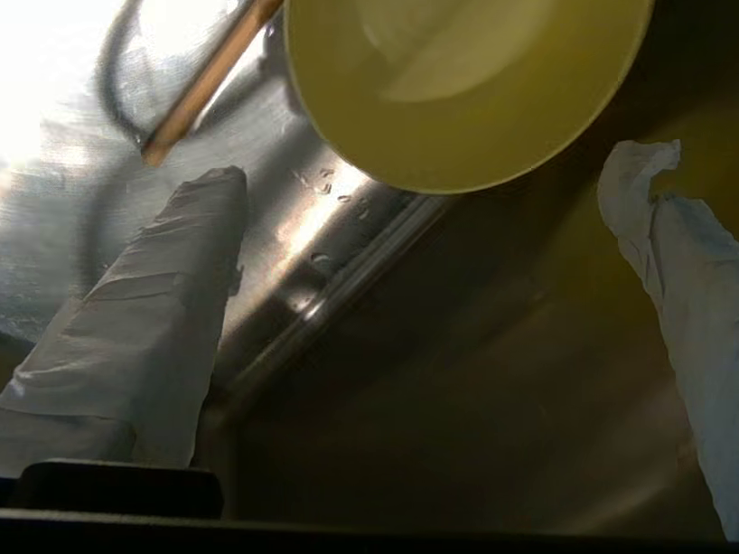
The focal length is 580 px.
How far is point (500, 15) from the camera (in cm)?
21.9
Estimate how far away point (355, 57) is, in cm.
21.5
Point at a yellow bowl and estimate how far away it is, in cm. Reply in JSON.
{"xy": [468, 42], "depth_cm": 22.4}
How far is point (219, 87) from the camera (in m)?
0.227
